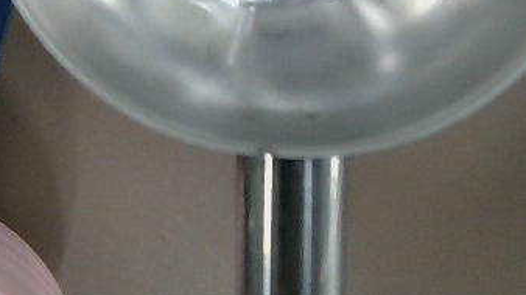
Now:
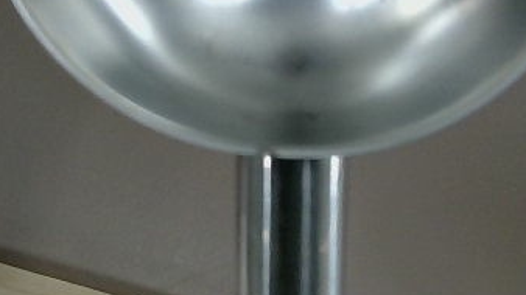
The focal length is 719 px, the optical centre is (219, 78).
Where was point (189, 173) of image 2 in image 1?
out of view
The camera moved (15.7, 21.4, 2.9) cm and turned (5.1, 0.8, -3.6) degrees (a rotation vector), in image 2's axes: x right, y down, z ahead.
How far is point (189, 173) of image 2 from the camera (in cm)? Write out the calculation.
Same point in image 1: out of view, so can't triangulate
Estimated depth ≈ 40.2 cm
